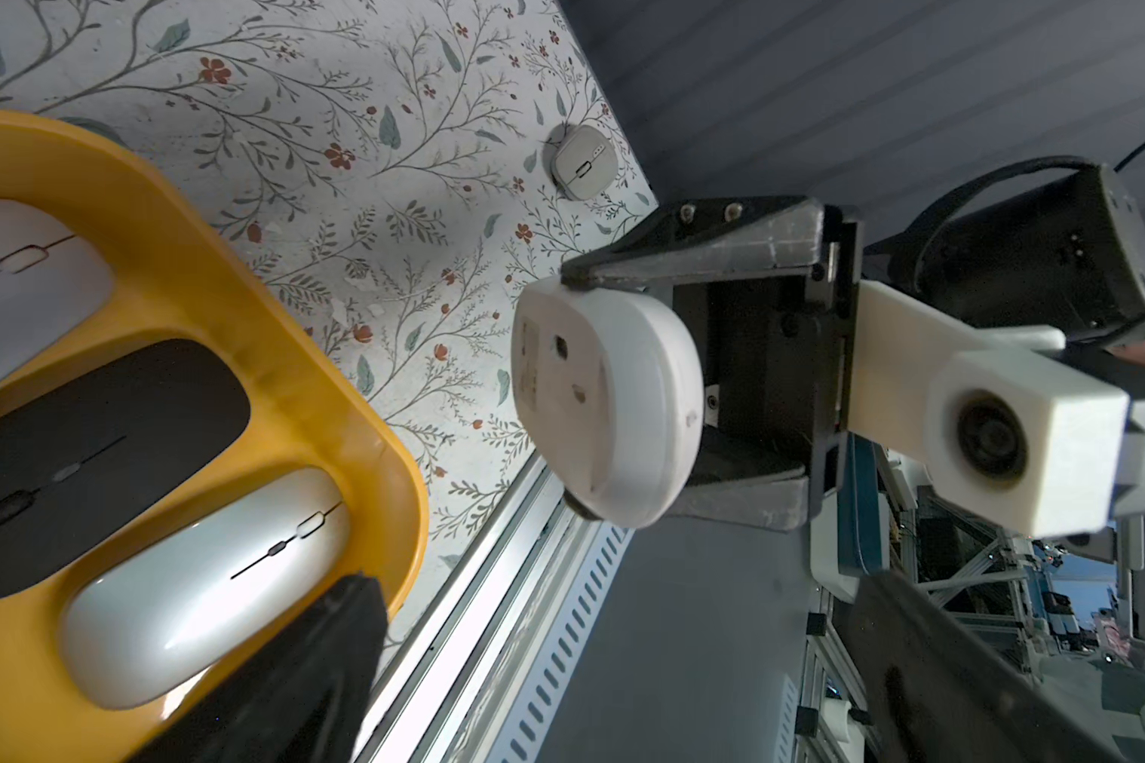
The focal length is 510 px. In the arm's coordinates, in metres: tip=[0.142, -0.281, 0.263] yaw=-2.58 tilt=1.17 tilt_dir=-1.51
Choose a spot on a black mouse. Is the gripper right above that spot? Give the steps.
Black mouse: at (59, 463)
Where the gripper would land: (239, 592)
Offset right in the image ~ -0.073 m
Offset up in the image ~ 0.042 m
Image right, in the arm's axes = (cos(yaw), sin(yaw)) = (cos(-2.58), sin(-2.58)) = (-0.846, -0.533)
Image up, in the arm's axes = (-sin(yaw), cos(yaw)) = (0.533, -0.846)
Move = offset right * image right + offset up * image up = -0.073 * (-0.846, -0.533) + 0.042 * (0.533, -0.846) = (0.084, 0.003) m
Goal = tip + move = (0.142, -0.281) + (0.084, 0.003) = (0.226, -0.278) m
Distance to move = sqrt(0.084**2 + 0.003**2) = 0.084 m
Lined up (within 0.02 m)? 0.084 >= 0.02, so no
